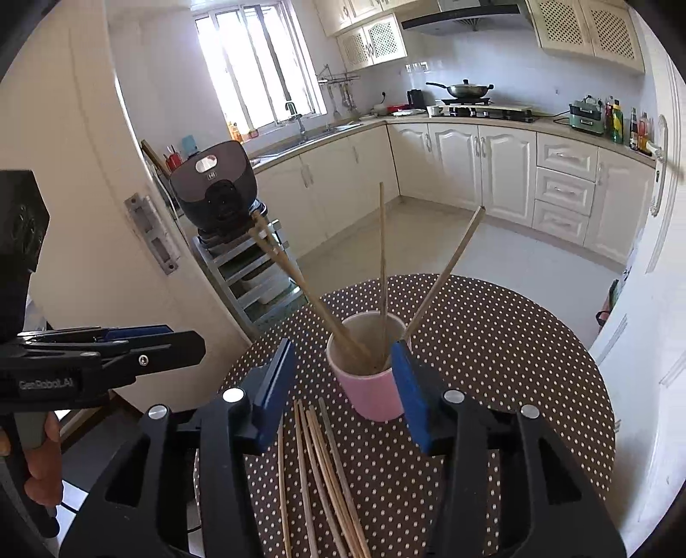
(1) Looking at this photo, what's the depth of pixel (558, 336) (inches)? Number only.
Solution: 10.7
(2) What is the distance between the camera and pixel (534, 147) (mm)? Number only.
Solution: 1069
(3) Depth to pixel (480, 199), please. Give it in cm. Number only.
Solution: 161.0
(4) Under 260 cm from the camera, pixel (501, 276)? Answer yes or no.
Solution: Yes
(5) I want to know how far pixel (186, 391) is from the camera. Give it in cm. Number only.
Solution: 42.7
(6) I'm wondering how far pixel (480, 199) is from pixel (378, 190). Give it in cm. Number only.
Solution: 80.9
